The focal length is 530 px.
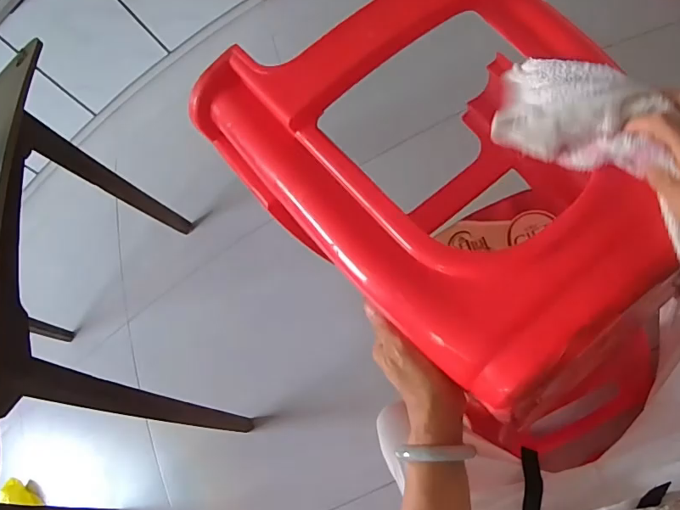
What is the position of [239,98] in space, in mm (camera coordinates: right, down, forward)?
(-108, -157, 511)

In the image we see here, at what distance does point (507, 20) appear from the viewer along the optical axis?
435mm

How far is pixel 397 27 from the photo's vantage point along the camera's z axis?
45.5 centimetres

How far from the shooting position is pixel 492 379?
14.80 inches

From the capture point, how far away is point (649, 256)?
33.1 centimetres

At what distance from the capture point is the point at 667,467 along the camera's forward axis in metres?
0.48

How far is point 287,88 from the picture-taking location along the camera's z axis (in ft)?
1.57

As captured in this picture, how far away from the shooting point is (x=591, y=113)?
0.34m

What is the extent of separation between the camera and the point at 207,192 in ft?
5.55

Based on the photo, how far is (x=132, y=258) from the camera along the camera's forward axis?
1752mm
